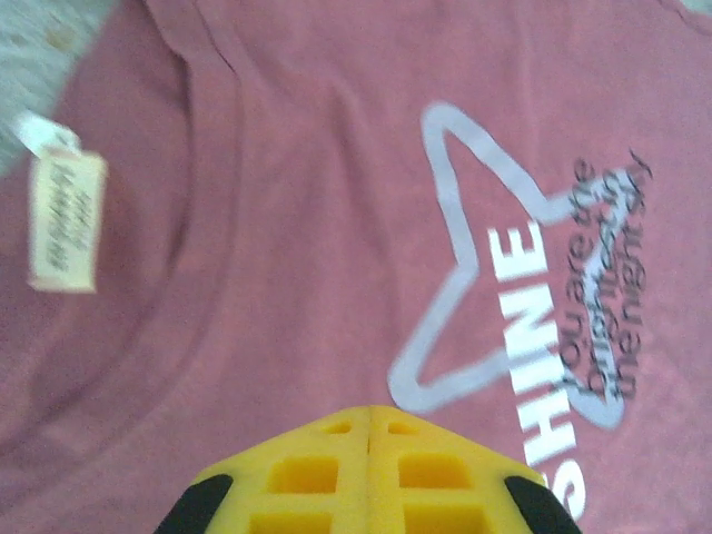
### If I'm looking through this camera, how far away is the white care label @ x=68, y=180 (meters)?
Around 0.137 m

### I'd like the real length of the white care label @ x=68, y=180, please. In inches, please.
Around 1.8 in

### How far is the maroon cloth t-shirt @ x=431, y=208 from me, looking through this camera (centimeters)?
Around 19.1 cm

